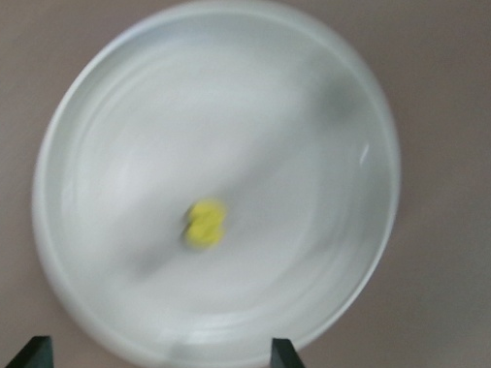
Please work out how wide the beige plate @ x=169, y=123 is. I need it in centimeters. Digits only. 19.8
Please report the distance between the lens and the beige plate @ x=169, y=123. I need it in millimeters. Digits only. 204
